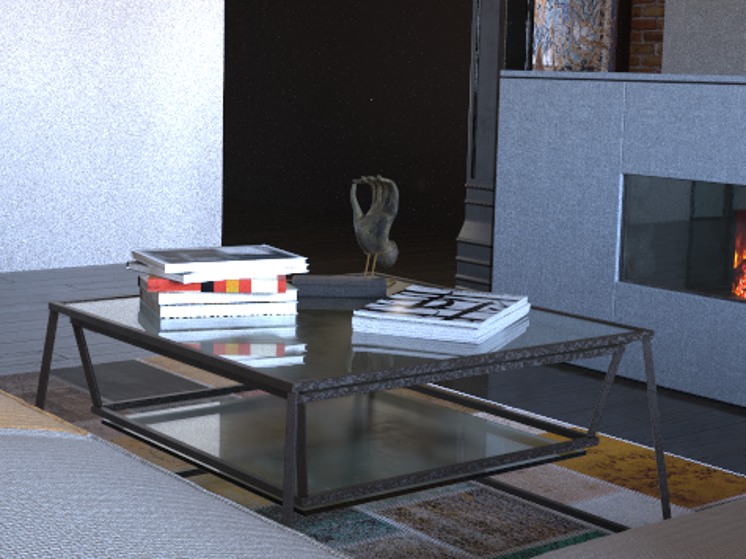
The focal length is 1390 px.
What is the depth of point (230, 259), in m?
2.510
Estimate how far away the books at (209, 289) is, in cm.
252.7
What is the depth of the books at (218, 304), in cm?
253.1
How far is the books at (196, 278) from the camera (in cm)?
251.9
